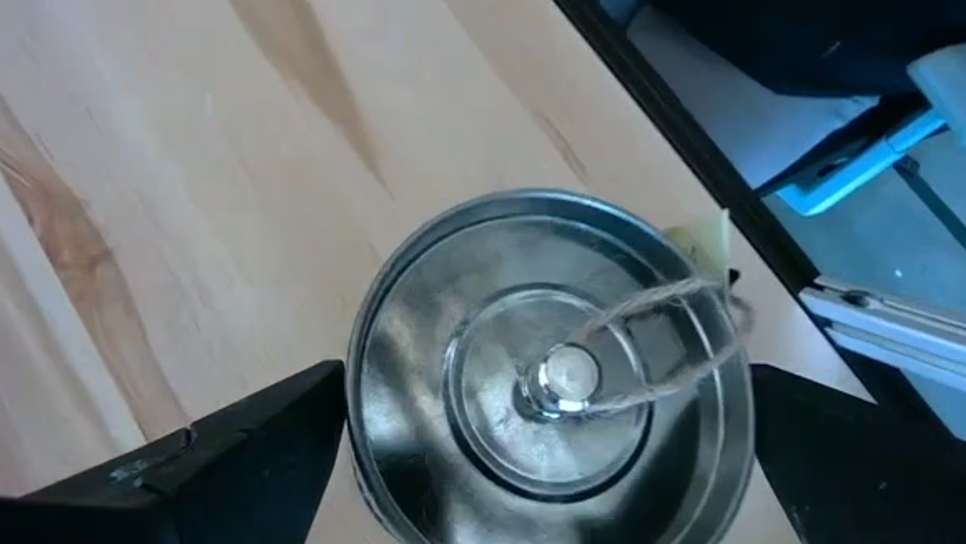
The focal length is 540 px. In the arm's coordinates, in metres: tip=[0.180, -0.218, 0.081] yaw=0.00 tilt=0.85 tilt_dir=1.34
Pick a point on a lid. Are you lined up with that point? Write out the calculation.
Lid: pixel (506, 481)
Going straight down, the gripper lands at: (547, 399)
Offset right in the picture ≈ -0.010 m
Offset up in the picture ≈ -0.017 m
Picture right, in the arm's axes = (cos(yaw), sin(yaw)) = (cos(0.00), sin(0.00)) = (1.000, 0.000)
Picture up, in the arm's axes = (-sin(yaw), cos(yaw)) = (0.000, 1.000)
Move = offset right × picture right + offset up × picture up = -0.010 × (1.000, 0.000) + (-0.017) × (0.000, 1.000) = (-0.010, -0.017) m
Goal = tip + move = (0.180, -0.218) + (-0.010, -0.017) = (0.170, -0.235) m
Distance to move = √((-0.010)² + (-0.017)²) = 0.01972 m
Lined up (within 0.02 m)? 0.01972 < 0.02, so yes
